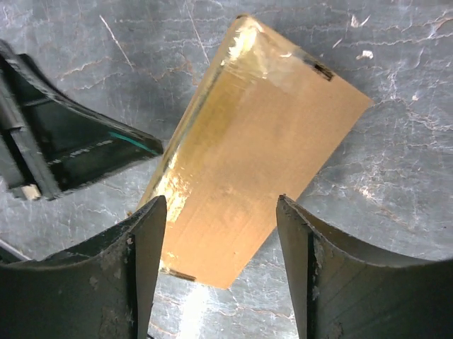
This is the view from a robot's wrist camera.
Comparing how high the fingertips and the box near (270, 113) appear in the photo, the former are lower.
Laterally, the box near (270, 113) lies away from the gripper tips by 0.032 metres to the right.
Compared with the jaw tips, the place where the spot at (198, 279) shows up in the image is lower.
